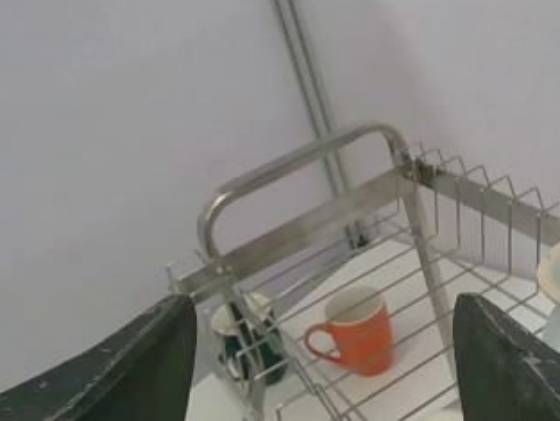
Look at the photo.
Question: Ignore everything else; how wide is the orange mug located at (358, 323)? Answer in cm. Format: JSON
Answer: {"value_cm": 9.9}

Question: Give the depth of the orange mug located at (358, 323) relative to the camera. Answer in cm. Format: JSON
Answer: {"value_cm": 88.2}

